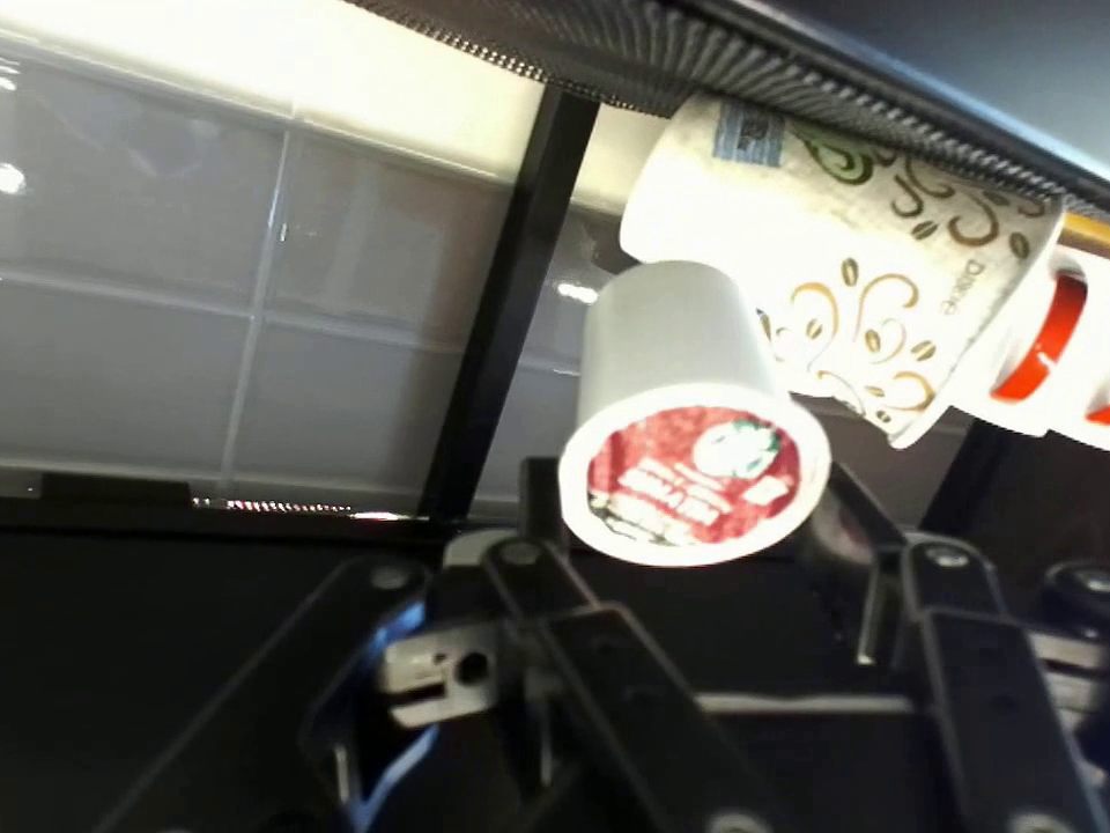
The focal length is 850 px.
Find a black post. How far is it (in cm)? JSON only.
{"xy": [565, 111], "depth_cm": 47.5}
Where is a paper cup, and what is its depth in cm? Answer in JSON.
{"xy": [879, 252], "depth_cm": 24.5}
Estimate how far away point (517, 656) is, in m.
0.108
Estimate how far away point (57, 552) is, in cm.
41.6
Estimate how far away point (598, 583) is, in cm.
58.6
